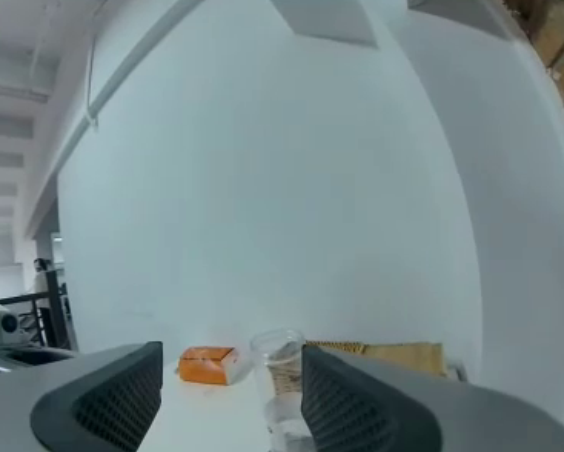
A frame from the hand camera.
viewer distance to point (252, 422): 36.9 centimeters
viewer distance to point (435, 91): 29.7 centimeters
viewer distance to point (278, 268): 57.3 centimeters
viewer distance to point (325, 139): 52.0 centimeters
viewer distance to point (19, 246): 291.1 centimeters
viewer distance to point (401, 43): 31.0 centimeters
